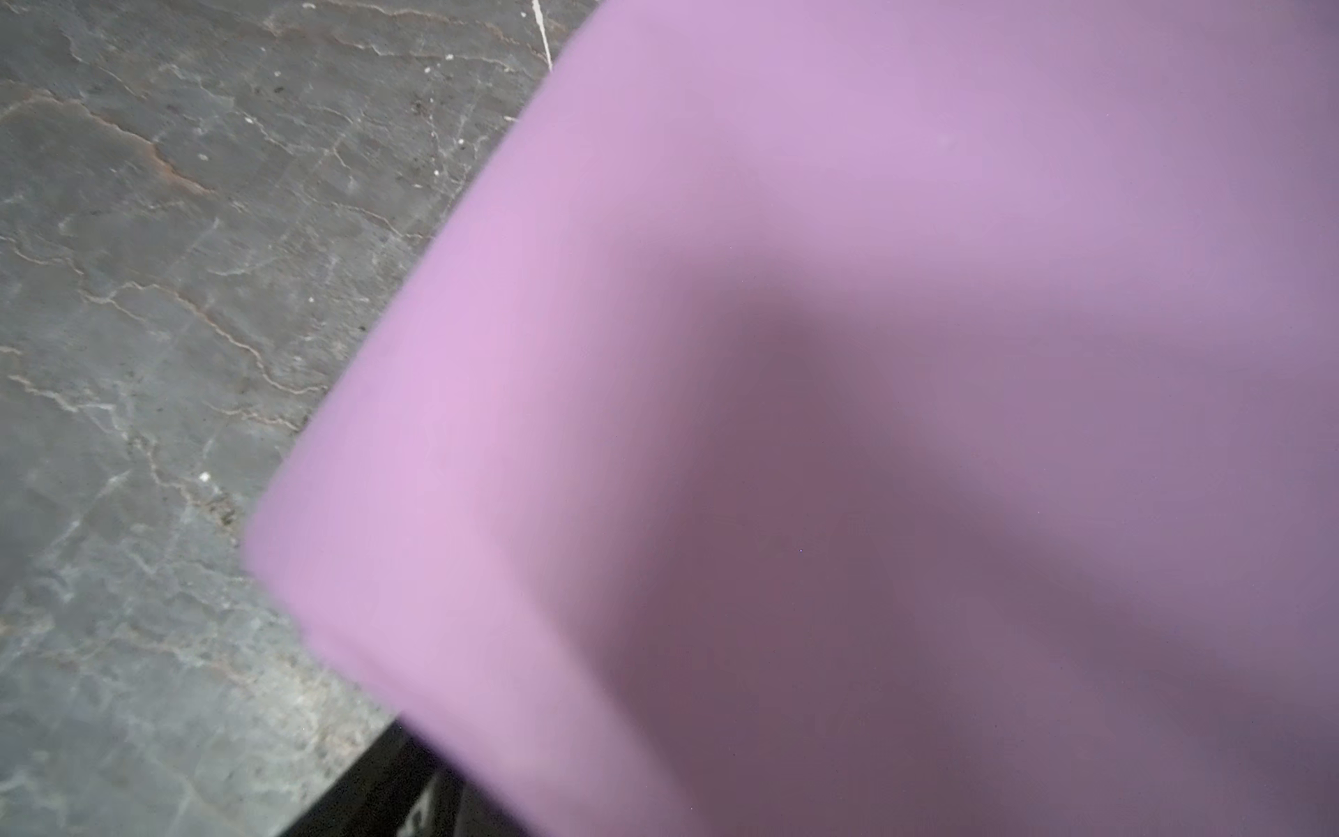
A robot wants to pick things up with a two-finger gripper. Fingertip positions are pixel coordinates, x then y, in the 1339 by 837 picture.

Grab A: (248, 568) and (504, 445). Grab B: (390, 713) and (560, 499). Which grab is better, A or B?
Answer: A

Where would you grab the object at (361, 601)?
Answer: [[227, 592], [518, 410]]

